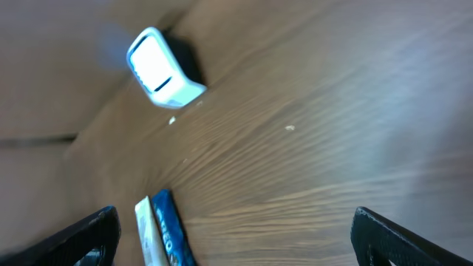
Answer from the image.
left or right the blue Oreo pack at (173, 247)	Left.
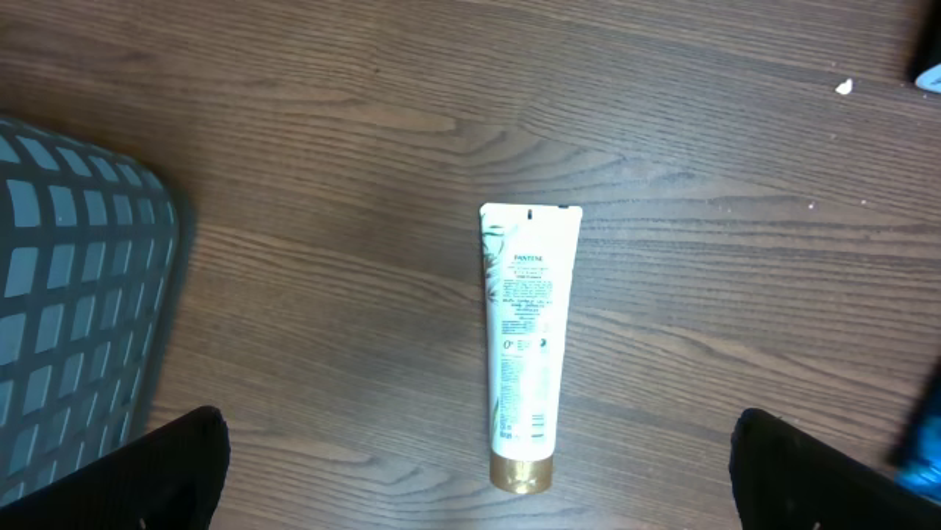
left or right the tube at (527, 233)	Right.
